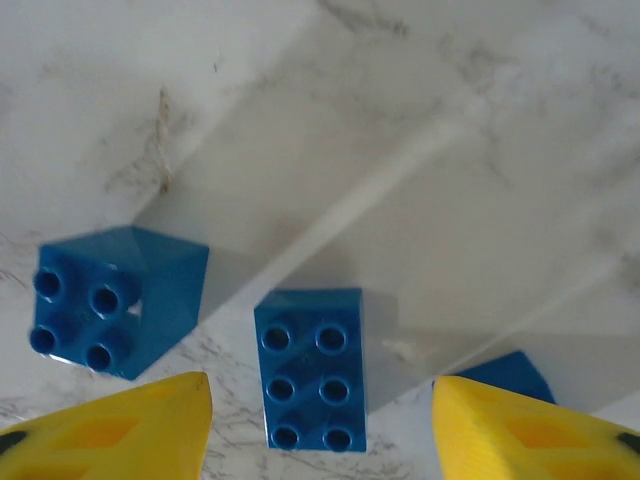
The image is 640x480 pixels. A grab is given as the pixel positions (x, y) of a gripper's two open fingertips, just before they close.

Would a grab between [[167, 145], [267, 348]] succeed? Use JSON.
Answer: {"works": false, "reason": "slips"}

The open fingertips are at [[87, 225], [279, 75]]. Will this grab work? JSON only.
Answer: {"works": false, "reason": "slips"}

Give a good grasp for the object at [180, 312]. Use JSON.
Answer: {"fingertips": [[96, 185], [196, 376]]}

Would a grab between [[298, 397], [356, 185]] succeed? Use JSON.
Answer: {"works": false, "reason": "finger_hits_object"}

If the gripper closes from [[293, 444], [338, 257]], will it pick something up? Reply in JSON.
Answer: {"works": true}

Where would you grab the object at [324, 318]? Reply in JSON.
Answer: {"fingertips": [[241, 358], [401, 360]]}

